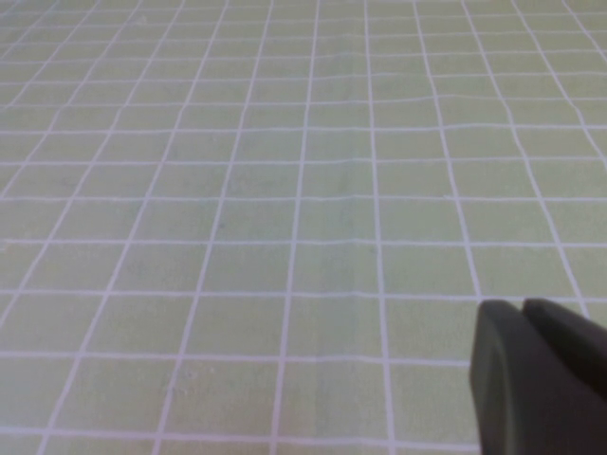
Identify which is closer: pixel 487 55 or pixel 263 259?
pixel 263 259

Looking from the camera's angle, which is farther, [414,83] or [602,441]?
[414,83]

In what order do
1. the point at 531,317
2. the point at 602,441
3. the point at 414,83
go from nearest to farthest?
the point at 602,441
the point at 531,317
the point at 414,83

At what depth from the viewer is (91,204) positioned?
1.253ft

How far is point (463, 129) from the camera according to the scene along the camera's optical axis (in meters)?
0.423

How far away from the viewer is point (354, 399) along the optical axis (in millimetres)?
255

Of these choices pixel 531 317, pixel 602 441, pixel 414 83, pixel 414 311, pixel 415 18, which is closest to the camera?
pixel 602 441

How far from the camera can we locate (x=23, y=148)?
17.63 inches

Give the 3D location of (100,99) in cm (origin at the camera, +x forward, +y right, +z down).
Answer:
(50.5, -17.6, -12.3)

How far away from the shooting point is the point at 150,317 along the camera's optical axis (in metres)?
0.300

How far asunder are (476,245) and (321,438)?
0.484ft

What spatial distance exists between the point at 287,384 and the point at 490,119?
10.70 inches

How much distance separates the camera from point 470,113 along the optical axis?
1.443 feet

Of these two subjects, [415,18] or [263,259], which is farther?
[415,18]

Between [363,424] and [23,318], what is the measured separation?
0.612ft

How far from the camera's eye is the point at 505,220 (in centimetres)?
34.0

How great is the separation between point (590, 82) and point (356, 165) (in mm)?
218

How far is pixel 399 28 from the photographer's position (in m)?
0.580

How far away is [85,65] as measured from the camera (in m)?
0.566

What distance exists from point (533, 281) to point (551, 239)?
3.8 cm

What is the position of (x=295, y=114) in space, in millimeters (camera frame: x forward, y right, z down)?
(460, -5, -100)

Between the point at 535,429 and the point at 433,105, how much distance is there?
411 millimetres

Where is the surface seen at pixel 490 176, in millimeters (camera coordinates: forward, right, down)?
(376, 123, -41)
